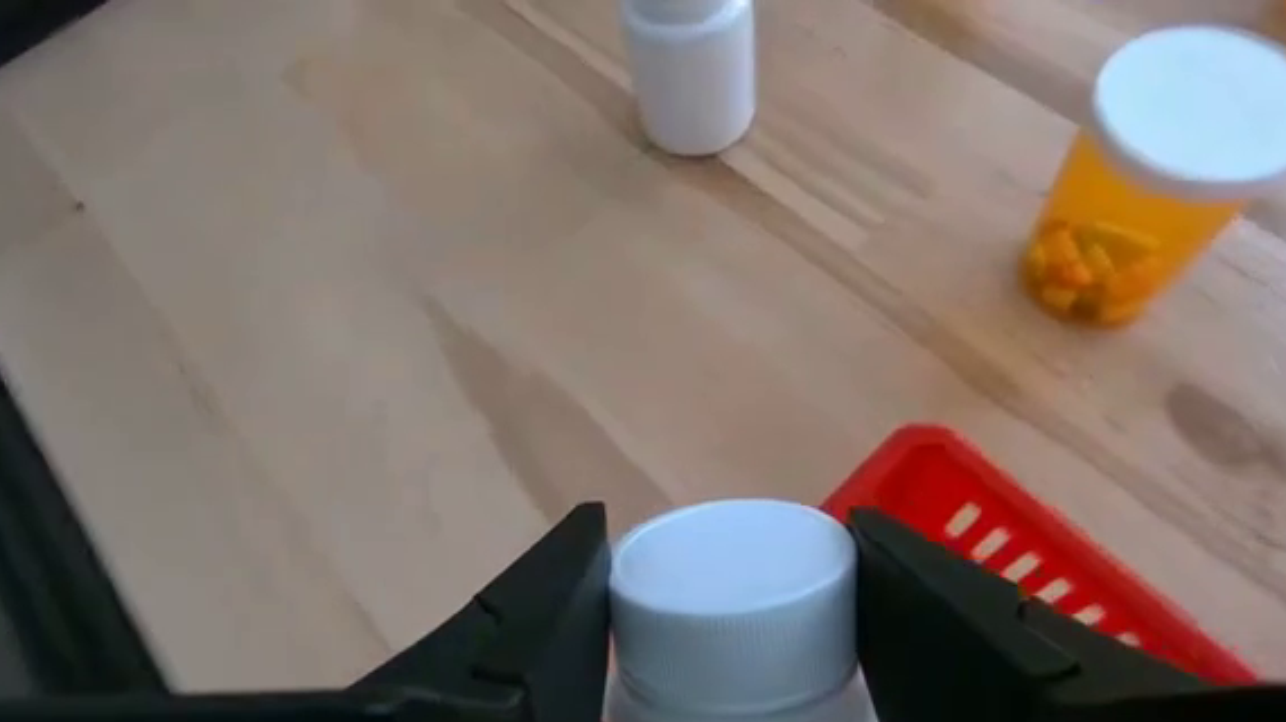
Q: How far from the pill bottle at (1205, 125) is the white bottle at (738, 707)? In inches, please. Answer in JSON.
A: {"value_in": 6}
